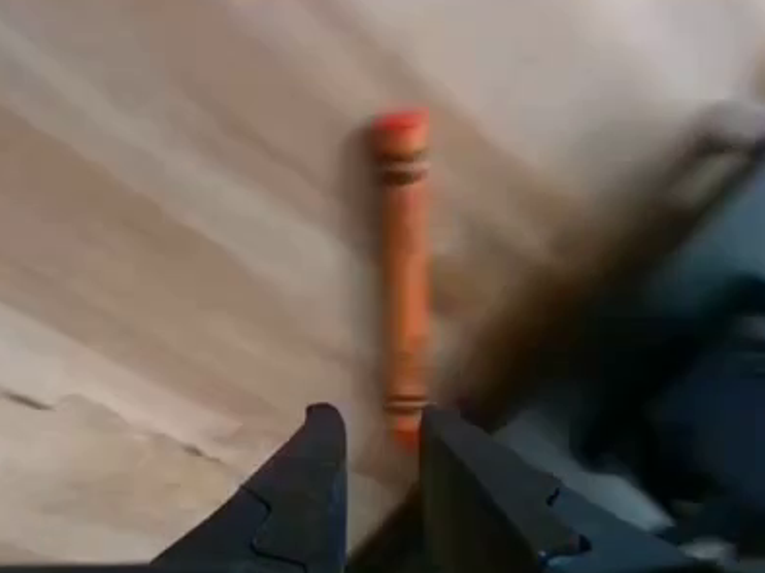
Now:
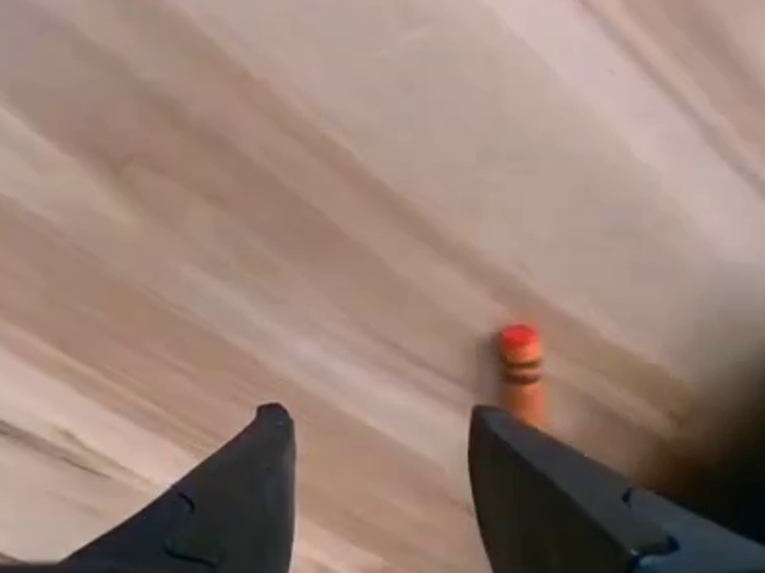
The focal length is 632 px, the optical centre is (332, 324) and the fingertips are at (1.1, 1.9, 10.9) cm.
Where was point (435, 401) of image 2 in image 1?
[298, 212]
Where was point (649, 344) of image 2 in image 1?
[532, 149]
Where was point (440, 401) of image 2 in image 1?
[302, 212]
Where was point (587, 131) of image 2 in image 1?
out of view
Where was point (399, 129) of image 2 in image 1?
out of view
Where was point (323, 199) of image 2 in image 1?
out of view
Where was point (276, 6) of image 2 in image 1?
out of view
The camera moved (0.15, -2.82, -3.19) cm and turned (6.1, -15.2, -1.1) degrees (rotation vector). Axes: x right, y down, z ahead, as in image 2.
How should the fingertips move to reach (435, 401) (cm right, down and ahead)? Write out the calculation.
Match in image 1: (298, 212)
Lens distortion: small
Without the rotation = (298, 212) rotated by (-6.1, 15.2, 1.1) degrees = (469, 280)
Shift in y = 280 - 401 = -121 px
Pixels from centre = 280 - 324 = -44 px
Depth = (focal length * move down - pixels from centre * move ahead) / shift = (632 * (-2.82) - (-44) * (-3.19)) / (-121) = (-1782.24 - 140.36) / (-121) = -1922.6 / (-121) = 15.9 cm
Right of the camera = (x - centre x) * depth / focal length = (435 - 332) * 15.9 / 632 = 2.6 cm
Down from the camera = (y - centre y) * depth / focal length = (401 - 324) * 15.9 / 632 = 1.9 cm
Offset = (right, down, depth) - fingertips = (2.6, 1.9, 15.9) - (1.1, 1.9, 10.9) = (1.5, 0.0, 5.0) cm
Between the fingers? no
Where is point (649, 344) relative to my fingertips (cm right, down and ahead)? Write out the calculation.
Match in image 1: (532, 149)
Lens distortion: small
Without the rotation = (532, 149) rotated by (-6.1, 15.2, 1.1) degrees = (734, 208)
Shift in y = 208 - 344 = -136 px
Pixels from centre = 208 - 324 = -116 px
Depth = (focal length * move down - pixels from centre * move ahead) / shift = (632 * (-2.82) - (-116) * (-3.19)) / (-136) = (-1782.24 - 370.04) / (-136) = -2152.28 / (-136) = 15.8 cm
Right of the camera = (x - centre x) * depth / focal length = (649 - 332) * 15.8 / 632 = 7.9 cm
Down from the camera = (y - centre y) * depth / focal length = (344 - 324) * 15.8 / 632 = 0.5 cm
Offset = (right, down, depth) - fingertips = (7.9, 0.5, 15.8) - (1.1, 1.9, 10.9) = (6.8, -1.4, 4.9) cm
Between the fingers? no
